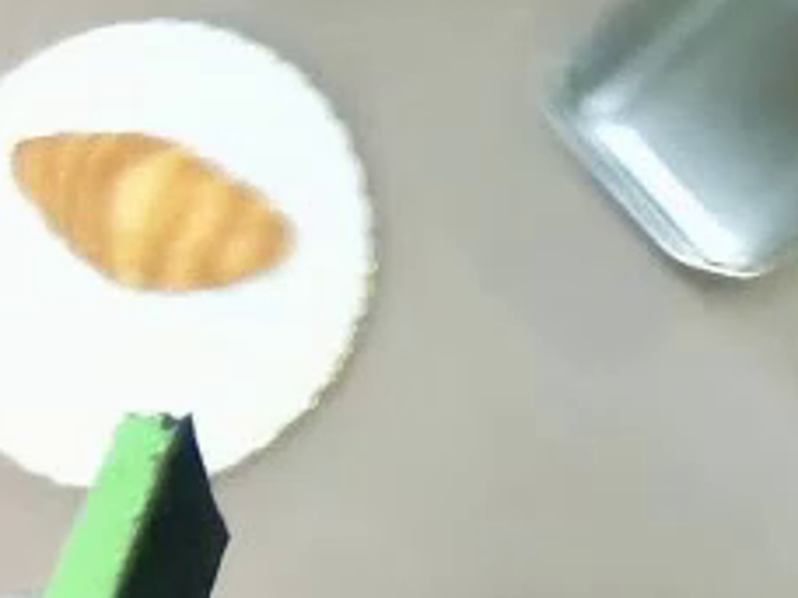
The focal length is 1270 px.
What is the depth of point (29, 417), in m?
0.542
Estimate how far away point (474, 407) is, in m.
0.543
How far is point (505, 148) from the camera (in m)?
0.579
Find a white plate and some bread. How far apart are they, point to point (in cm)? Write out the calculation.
White plate: pixel (50, 354), depth: about 55.5 cm
Bread: pixel (141, 208), depth: about 53.4 cm
Gap in the image plane: about 8.8 cm
Depth gap = 55.5 - 53.4 = 2.1 cm
Total distance = sqrt(gap in the image plane^2 + depth gap^2) = sqrt(8.8^2 + 2.1^2) = 9.0 cm
